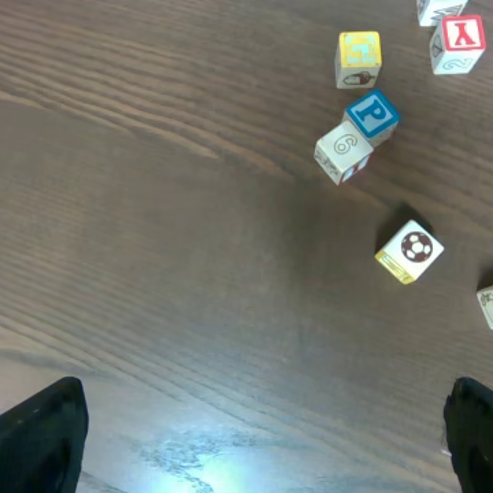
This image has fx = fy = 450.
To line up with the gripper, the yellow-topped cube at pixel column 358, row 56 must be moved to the left in this image.
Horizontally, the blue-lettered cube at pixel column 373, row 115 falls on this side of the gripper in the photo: right
